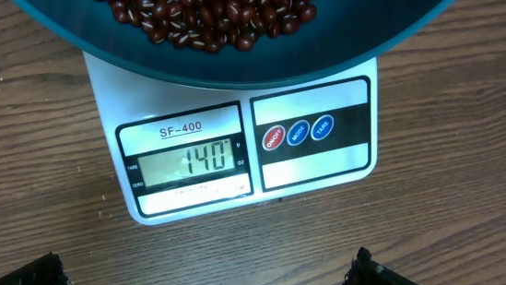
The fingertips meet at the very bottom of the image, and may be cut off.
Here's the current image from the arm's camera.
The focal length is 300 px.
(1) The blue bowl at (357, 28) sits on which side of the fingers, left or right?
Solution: Right.
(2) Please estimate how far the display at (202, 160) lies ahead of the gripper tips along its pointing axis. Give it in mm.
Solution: 85 mm.
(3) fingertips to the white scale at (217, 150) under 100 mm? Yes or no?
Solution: Yes.
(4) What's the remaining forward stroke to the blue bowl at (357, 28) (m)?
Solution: 0.045 m.
